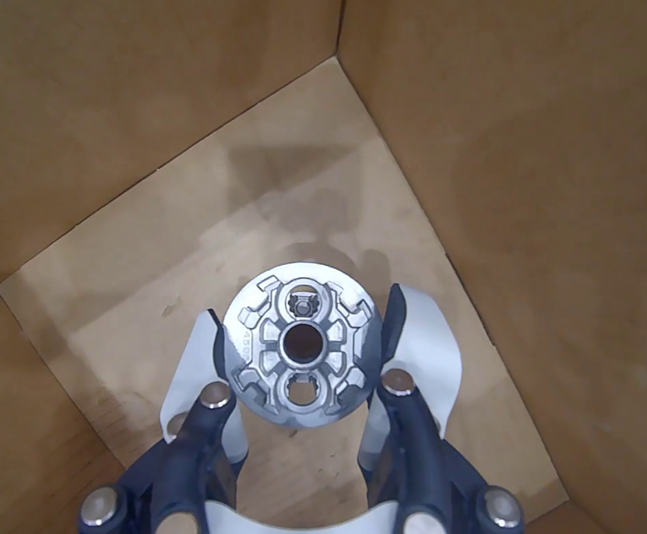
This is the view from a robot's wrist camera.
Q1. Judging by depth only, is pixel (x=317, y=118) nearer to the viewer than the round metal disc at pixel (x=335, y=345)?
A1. no

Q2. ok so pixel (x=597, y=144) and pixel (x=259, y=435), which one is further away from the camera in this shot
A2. pixel (x=259, y=435)

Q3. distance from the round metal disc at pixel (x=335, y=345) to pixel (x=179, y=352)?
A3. 4.4 inches

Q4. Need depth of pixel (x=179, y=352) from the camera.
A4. 6.9 inches

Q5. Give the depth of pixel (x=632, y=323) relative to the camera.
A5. 3.5 inches

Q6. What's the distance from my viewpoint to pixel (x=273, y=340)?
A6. 4.3 inches

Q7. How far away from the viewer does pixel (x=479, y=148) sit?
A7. 4.4 inches

